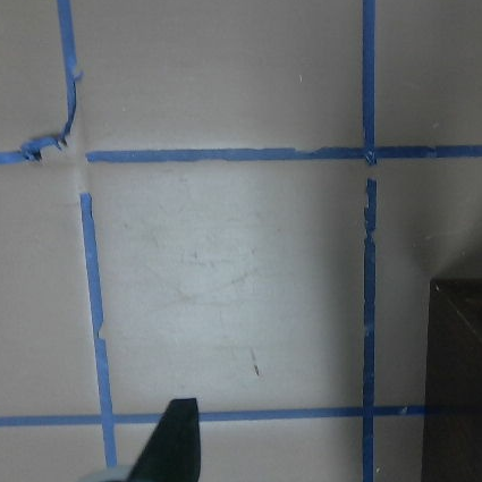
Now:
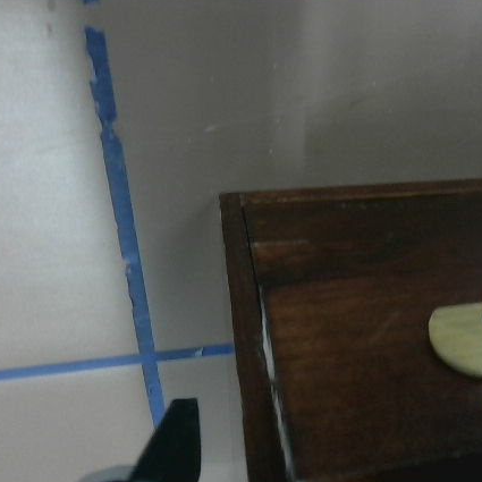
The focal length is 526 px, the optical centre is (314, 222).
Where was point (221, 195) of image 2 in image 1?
[431, 280]
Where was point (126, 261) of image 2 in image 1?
[366, 328]
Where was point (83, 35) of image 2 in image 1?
[365, 183]
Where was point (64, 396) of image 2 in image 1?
[305, 440]
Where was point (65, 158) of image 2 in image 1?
[342, 254]
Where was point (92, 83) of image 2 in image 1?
[365, 209]
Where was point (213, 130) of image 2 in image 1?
[430, 238]
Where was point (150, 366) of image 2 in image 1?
[368, 419]
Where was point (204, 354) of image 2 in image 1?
[408, 412]
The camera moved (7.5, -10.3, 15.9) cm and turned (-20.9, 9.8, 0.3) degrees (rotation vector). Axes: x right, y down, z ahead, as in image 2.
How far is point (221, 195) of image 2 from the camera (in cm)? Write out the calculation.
Same point in image 1: (431, 280)
Lens distortion: small
With the camera's turn undone = (431, 280) rotated by (20.9, -9.8, -0.3) degrees = (340, 85)
Parallax in x = 340 − 221 = 119 px
Pixels from centre = 340 − 314 = 26 px
Depth = (focal length × move right − pixels from centre × move ahead) ÷ parallax = (526 × 7.5 − 26 × 15.9) ÷ 119 = (3945 − 413.4) ÷ 119 = 3531.6 ÷ 119 = 29.7 cm
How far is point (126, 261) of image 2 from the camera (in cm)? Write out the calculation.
Same point in image 1: (366, 328)
Lens distortion: small
With the camera's turn undone = (366, 328) rotated by (20.9, -9.8, -0.3) degrees = (275, 133)
Parallax in x = 275 − 126 = 149 px
Pixels from centre = 275 − 314 = -39 px
Depth = (focal length × move right − pixels from centre × move ahead) ÷ parallax = (526 × 7.5 − (-39) × 15.9) ÷ 149 = (3945 − (-620.1)) ÷ 149 = 4565.1 ÷ 149 = 30.6 cm
